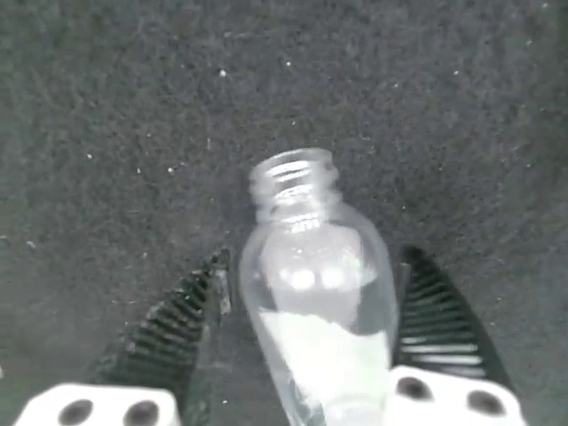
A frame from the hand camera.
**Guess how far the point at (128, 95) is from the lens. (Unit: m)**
0.110

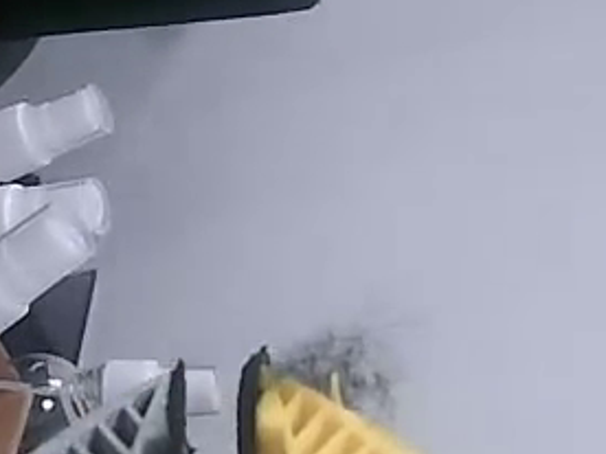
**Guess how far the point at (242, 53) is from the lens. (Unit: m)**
1.446

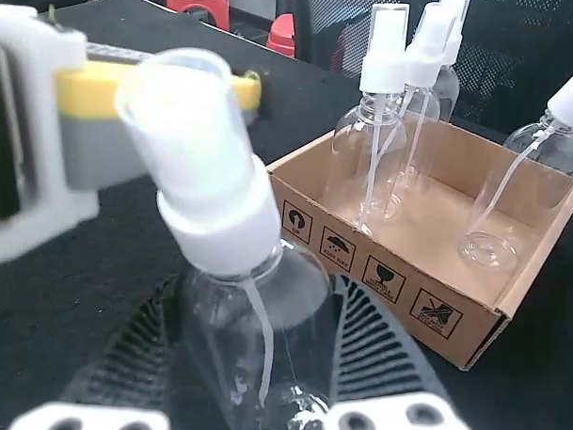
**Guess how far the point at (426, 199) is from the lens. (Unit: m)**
0.322

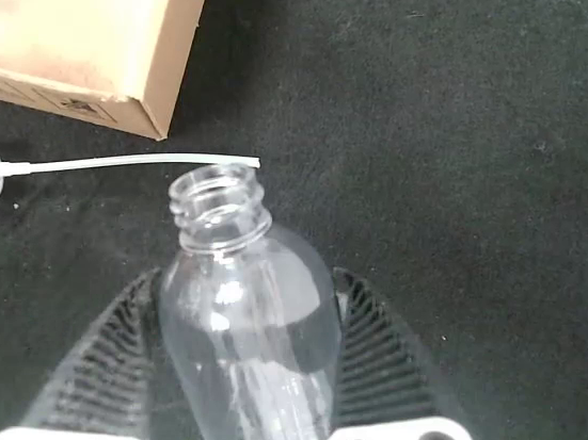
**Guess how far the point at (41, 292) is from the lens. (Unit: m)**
0.189

